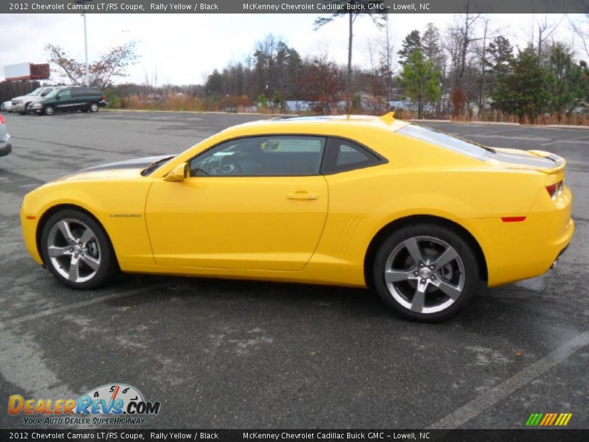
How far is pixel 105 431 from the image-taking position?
2941 millimetres

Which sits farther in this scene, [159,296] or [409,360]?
[159,296]

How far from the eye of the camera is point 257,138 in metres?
4.50

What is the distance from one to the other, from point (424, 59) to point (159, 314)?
2415 centimetres

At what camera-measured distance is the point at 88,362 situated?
3.61 m

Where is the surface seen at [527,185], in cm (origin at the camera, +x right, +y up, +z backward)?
(158, 24, -383)

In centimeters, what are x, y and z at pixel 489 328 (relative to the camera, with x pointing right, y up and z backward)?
(137, -75, -397)

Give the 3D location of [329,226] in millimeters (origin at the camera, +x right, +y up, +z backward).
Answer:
(251, -38, -4098)

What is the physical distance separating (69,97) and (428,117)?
2313 centimetres

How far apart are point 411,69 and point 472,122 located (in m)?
3.94

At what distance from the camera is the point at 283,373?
342 centimetres

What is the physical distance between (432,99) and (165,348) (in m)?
23.1

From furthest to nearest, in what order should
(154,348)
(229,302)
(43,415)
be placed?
(229,302) → (154,348) → (43,415)

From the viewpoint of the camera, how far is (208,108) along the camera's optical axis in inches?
1383

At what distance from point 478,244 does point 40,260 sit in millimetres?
3620

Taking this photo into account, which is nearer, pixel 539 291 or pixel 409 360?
pixel 409 360

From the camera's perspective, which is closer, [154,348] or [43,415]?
[43,415]

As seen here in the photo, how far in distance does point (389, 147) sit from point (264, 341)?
166cm

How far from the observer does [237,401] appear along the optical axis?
10.3 ft

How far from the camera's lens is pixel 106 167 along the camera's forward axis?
17.4ft

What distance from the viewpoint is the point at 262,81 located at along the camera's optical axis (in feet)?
146

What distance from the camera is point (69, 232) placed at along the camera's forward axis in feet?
15.6

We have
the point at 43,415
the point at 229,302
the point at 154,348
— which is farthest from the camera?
the point at 229,302
